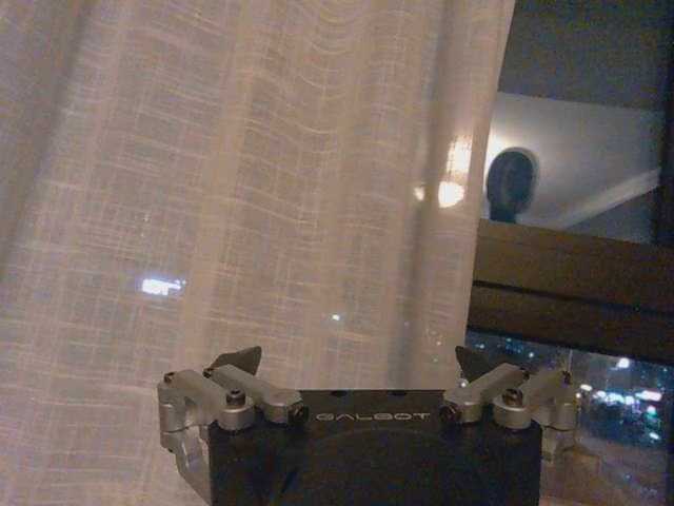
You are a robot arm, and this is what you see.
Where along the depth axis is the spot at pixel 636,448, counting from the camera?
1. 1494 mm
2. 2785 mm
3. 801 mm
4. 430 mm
4
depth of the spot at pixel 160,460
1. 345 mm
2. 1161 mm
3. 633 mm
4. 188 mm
1
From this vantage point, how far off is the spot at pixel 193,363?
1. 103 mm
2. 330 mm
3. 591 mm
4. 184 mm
2
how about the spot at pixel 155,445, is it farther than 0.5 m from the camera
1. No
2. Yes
1
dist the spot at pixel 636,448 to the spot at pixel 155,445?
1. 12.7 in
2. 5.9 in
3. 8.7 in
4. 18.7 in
4
